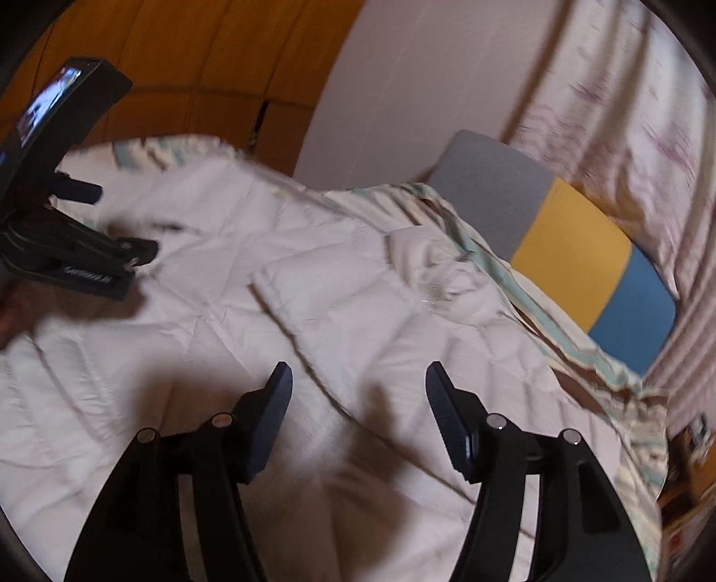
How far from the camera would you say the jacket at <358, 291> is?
23.8 cm
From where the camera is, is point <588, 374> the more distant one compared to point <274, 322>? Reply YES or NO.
YES
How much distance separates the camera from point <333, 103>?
133.2 cm
